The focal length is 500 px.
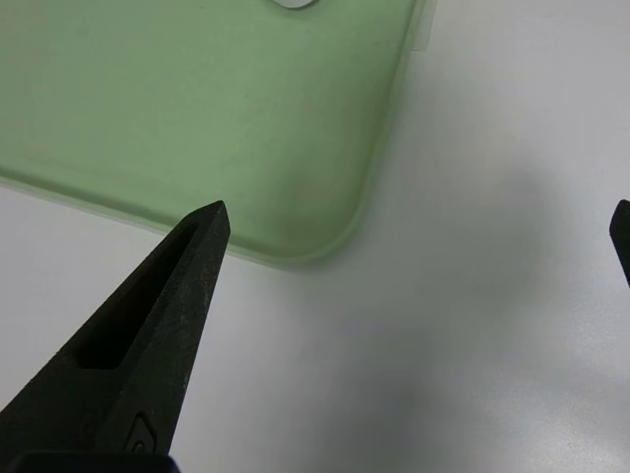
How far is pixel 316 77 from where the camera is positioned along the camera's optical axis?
9.20 inches

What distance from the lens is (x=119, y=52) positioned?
0.884 feet

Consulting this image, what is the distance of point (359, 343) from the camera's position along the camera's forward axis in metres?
0.215

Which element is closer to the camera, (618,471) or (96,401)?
(96,401)

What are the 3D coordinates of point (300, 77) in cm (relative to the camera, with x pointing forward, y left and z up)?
(23.6, 0.6, 7.5)

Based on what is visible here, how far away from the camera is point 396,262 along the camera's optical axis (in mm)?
213

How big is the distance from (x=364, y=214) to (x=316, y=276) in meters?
0.035

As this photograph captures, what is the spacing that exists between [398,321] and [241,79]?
0.137 meters

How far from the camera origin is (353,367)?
21.4 cm

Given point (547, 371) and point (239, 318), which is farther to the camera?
point (239, 318)

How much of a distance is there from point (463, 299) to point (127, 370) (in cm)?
15.4

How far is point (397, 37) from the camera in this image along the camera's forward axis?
224 mm

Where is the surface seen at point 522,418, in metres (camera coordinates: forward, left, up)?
(0.190, -0.083, -0.073)

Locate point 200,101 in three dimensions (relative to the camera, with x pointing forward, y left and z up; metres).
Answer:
(0.251, 0.055, 0.066)

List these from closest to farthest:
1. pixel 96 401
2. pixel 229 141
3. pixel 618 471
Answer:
pixel 96 401
pixel 618 471
pixel 229 141

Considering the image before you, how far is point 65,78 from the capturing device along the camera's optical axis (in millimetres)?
278

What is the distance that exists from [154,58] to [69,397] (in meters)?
0.225

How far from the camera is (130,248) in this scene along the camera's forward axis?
0.839 ft

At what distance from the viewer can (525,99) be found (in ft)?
0.671

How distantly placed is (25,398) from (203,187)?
0.178 m

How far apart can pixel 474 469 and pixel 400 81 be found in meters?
0.168

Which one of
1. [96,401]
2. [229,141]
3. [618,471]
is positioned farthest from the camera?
[229,141]

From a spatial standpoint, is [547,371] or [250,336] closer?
[547,371]
